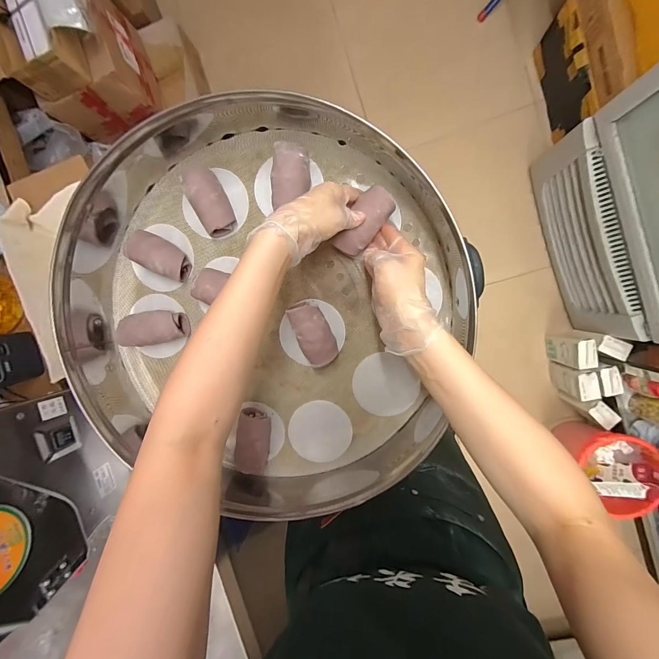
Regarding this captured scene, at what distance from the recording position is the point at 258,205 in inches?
18.02

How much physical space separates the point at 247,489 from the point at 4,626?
0.970 ft

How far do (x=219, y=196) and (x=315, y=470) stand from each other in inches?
16.71

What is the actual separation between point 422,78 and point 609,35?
56.9cm

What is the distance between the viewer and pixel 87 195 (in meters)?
0.387

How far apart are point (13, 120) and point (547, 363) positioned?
1.901 m

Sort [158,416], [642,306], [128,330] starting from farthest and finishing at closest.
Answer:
[642,306], [128,330], [158,416]

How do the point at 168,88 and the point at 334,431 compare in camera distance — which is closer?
the point at 334,431

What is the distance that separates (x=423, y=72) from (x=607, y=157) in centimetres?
74.1

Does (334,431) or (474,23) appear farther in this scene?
(474,23)

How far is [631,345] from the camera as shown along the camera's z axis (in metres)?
1.044

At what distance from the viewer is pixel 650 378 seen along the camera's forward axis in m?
1.015

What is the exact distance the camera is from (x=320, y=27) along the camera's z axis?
4.089 ft

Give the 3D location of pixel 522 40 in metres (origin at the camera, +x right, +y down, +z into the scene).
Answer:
(0.675, -1.014, 1.130)

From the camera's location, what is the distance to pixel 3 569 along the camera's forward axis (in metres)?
0.385

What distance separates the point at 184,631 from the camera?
0.641ft

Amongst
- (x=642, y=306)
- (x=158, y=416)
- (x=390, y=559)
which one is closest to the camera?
(x=158, y=416)

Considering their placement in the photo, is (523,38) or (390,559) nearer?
(390,559)

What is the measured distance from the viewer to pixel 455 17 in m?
1.172

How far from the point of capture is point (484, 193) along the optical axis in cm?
129.6

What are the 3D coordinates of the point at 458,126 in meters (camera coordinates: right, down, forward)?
(0.505, -0.792, 1.261)

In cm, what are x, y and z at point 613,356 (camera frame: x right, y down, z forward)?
(91.5, 8.8, 104.1)

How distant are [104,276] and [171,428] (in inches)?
13.76
